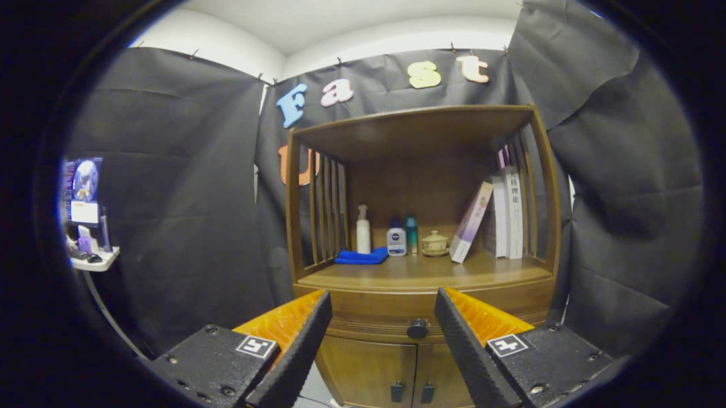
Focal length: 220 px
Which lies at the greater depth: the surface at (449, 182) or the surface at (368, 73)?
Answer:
the surface at (368, 73)
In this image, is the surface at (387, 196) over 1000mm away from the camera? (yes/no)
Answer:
no
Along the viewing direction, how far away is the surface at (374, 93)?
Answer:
approximately 1246mm
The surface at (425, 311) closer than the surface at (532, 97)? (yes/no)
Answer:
yes
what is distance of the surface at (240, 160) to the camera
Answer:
approximately 1110mm
